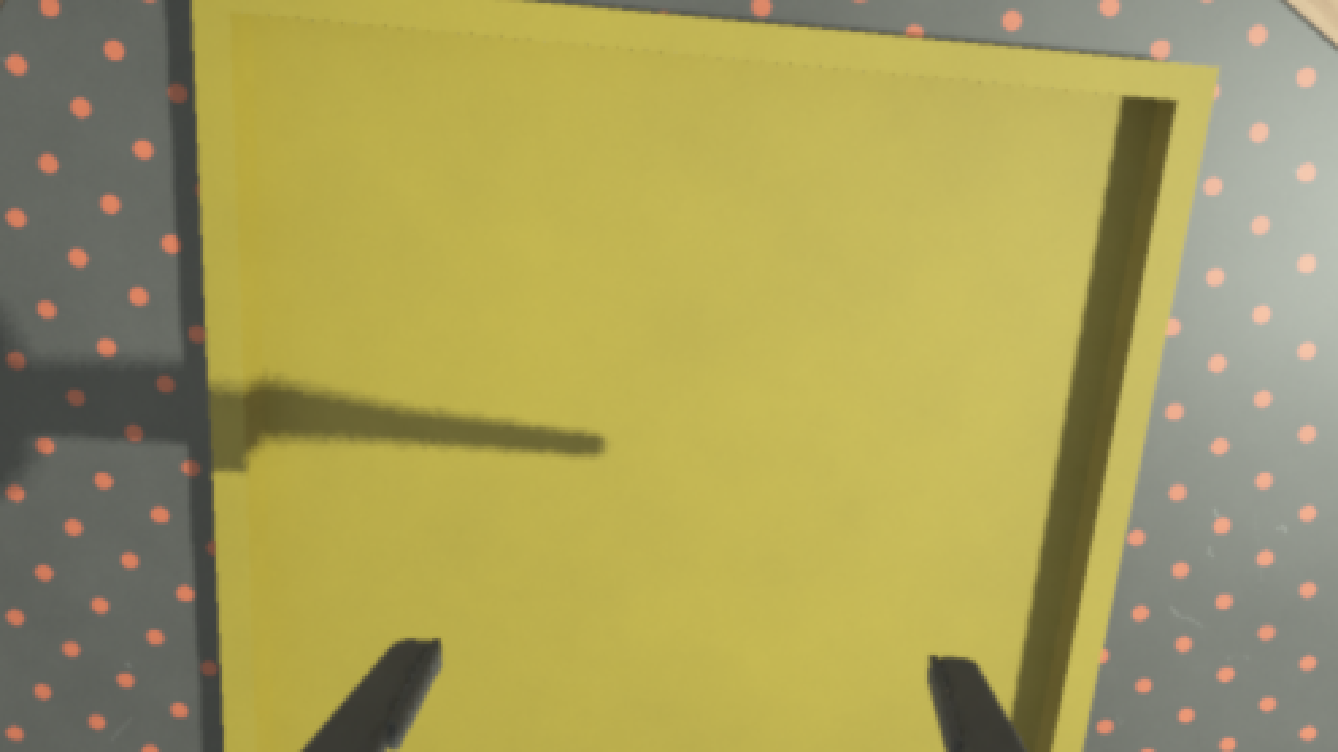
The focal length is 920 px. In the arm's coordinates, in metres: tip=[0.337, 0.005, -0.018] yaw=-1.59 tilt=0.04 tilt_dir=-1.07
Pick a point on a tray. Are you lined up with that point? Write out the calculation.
Tray: pixel (671, 426)
Spot straight below the gripper: (697, 476)
Offset right in the picture: about -0.006 m
Offset up in the picture: about 0.013 m
Picture right, in the arm's axes = (cos(yaw), sin(yaw)) = (cos(-1.59), sin(-1.59)) = (-0.019, -1.000)
Picture up, in the arm's axes = (-sin(yaw), cos(yaw)) = (1.000, -0.019)
Move = offset right * picture right + offset up * picture up = -0.006 * (-0.019, -1.000) + 0.013 * (1.000, -0.019) = (0.013, 0.006) m
Goal = tip + move = (0.337, 0.005) + (0.013, 0.006) = (0.350, 0.011) m
Length of the move = sqrt(0.013^2 + 0.006^2) = 0.014 m
Lined up (within 0.02 m)? 0.014 < 0.02, so yes
